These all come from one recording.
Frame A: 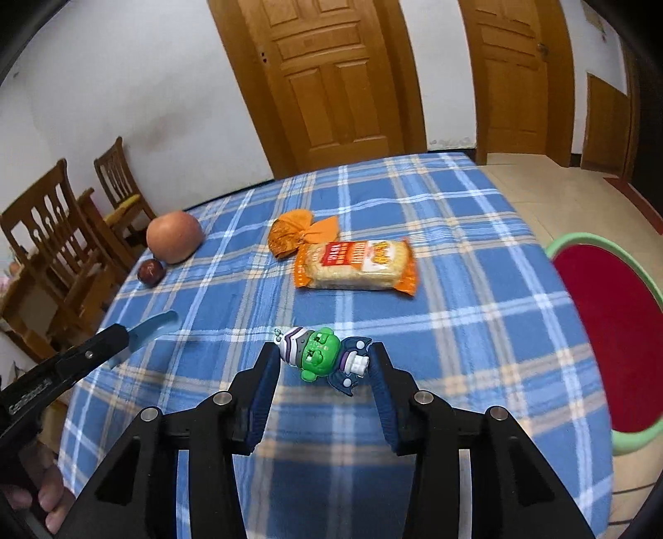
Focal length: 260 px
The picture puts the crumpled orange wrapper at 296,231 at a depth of 23 cm.
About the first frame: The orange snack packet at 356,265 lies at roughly 18 cm from the camera.
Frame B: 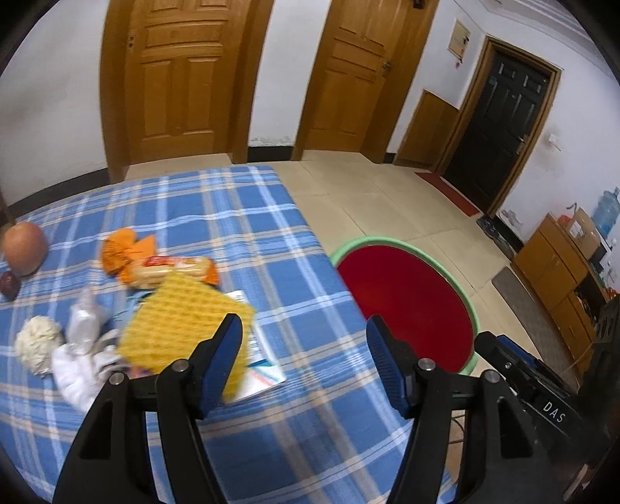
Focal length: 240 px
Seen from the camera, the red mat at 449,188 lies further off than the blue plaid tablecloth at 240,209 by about 198 cm.
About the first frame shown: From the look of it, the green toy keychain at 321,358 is 11 cm from the camera.
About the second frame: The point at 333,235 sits 120 cm from the camera.
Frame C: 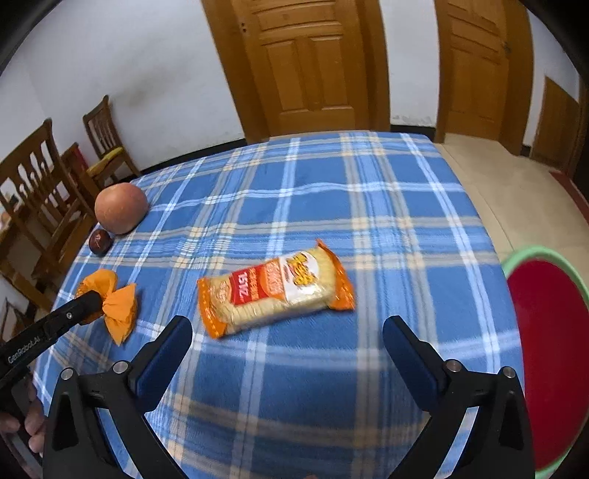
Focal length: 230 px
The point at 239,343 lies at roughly 13 cm from the camera.
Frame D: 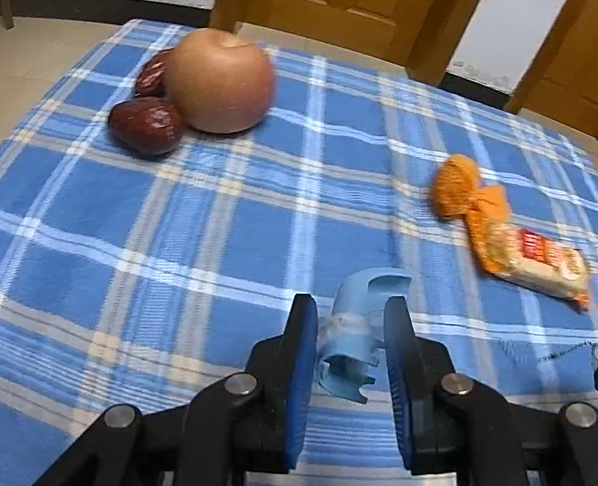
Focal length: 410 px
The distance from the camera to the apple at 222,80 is 22 cm.
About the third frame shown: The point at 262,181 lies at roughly 23 cm from the camera.
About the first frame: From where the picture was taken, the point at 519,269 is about 16 cm away.
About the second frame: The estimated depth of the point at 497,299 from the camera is 115 cm.
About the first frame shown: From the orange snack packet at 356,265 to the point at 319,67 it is 161 cm.
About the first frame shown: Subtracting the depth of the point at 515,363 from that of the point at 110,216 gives 108 cm.
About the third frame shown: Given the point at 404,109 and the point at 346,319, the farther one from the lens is the point at 404,109.
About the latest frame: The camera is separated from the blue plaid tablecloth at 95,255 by 19 cm.
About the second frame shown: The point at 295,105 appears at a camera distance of 137 cm.
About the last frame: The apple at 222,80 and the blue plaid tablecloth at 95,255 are 12 cm apart.
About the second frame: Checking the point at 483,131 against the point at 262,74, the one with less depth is the point at 262,74.
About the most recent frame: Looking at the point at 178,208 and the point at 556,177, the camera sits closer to the point at 178,208.
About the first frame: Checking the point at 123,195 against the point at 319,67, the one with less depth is the point at 319,67.
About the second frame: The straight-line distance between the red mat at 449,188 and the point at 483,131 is 83 cm.
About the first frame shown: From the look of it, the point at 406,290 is 17 cm from the camera.
